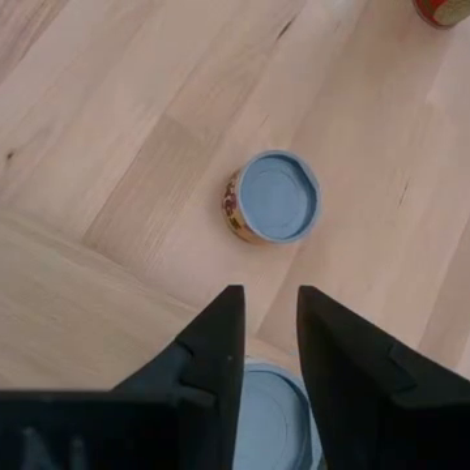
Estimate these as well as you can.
farther item, the low pale-blue-topped can located at 270,197 vs the blue-topped can located at 266,411: The low pale-blue-topped can.
the low pale-blue-topped can located at 270,197 span across: 7 centimetres.
